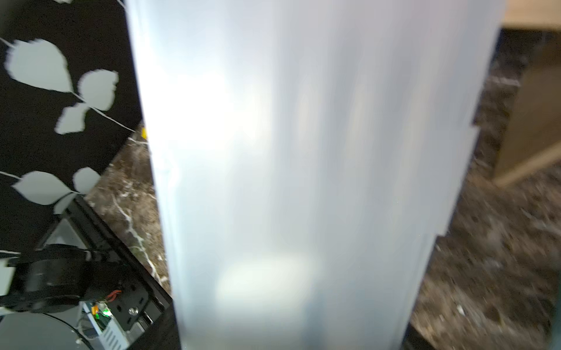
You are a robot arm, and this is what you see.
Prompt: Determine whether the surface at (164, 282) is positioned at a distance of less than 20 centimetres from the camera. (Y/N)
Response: N

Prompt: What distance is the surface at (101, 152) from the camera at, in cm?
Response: 56.0 centimetres

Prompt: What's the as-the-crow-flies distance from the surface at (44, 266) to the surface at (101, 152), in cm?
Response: 36.6 centimetres

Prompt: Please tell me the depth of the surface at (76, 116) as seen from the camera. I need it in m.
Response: 0.494 metres

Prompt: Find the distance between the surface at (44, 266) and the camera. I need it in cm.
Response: 29.0 centimetres

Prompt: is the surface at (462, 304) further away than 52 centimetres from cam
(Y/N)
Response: N

